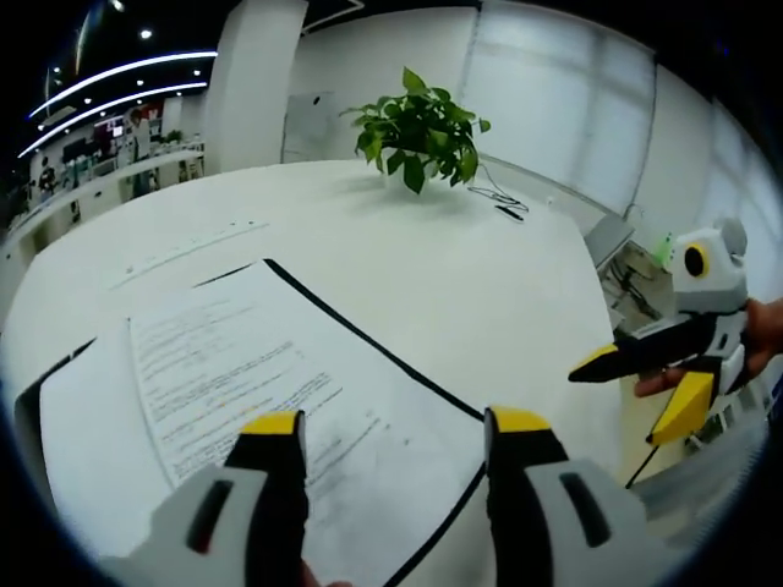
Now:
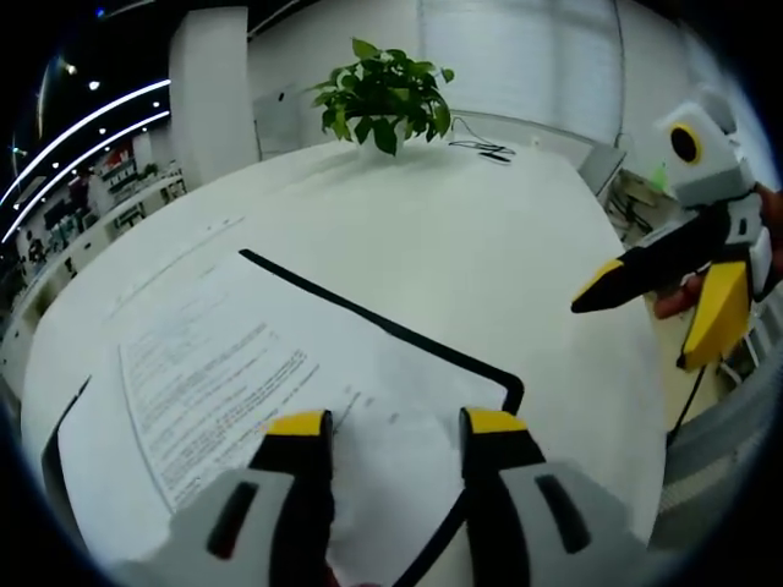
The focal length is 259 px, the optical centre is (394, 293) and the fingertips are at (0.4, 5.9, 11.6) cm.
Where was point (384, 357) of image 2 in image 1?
[400, 393]
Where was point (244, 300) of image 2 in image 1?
[268, 311]
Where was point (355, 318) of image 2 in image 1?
[375, 353]
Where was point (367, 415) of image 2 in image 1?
[384, 437]
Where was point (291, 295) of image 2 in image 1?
[315, 317]
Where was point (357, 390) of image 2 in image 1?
[377, 416]
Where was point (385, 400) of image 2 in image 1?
[399, 427]
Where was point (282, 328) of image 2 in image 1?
[305, 347]
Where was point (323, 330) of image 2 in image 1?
[346, 358]
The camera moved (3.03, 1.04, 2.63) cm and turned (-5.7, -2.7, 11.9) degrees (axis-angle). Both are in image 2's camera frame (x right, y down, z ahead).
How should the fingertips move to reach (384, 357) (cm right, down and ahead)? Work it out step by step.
In image 1: (400, 393)
Lens distortion: small
With the camera's turn undone = (400, 393) rotated by (5.7, 2.7, -11.9) degrees = (429, 360)
Shift in x = 429 - 384 = 45 px
Pixels from centre = 429 - 394 = 35 px
Depth = (focal length * move right - pixels from centre * move ahead) / shift = (259 * 3.03 - 35 * 2.63) / 45 = (784.77 - 92.05) / 45 = 692.72 / 45 = 15.4 cm
Right of the camera = (x - centre x) * depth / focal length = (384 - 394) * 15.4 / 259 = -0.6 cm
Down from the camera = (y - centre y) * depth / focal length = (357 - 293) * 15.4 / 259 = 3.8 cm
Offset = (right, down, depth) - fingertips = (-0.6, 3.8, 15.4) - (0.4, 5.9, 11.6) = (-1.0, -2.1, 3.8) cm
Between the fingers? no
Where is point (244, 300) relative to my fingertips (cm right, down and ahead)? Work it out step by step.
In image 1: (268, 311)
Lens distortion: too large to triangulate
Depth by eye ~ 19.4 cm
Right of the camera ~ -12.8 cm
Down from the camera ~ 0.6 cm
Offset = (right, down, depth) - fingertips = (-12.8, 0.6, 19.4) - (0.4, 5.9, 11.6) = (-13.2, -5.3, 7.8) cm
Between the fingers? no
